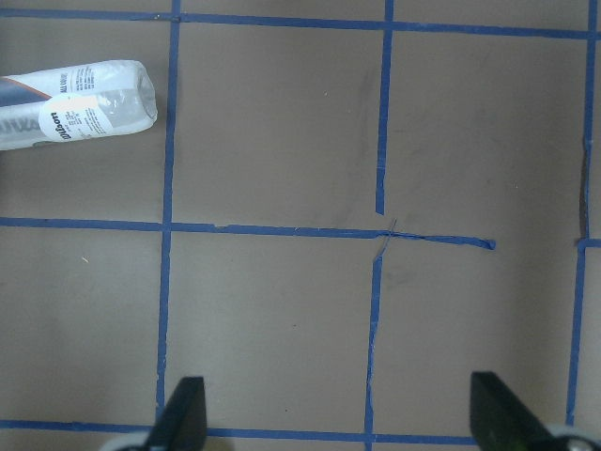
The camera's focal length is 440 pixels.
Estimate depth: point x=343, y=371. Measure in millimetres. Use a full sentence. The range from the camera to point x=343, y=371 is 510 mm.
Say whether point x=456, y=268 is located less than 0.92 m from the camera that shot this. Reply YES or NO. YES
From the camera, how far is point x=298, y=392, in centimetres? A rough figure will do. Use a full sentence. Point x=298, y=392 is at a depth of 51 cm.
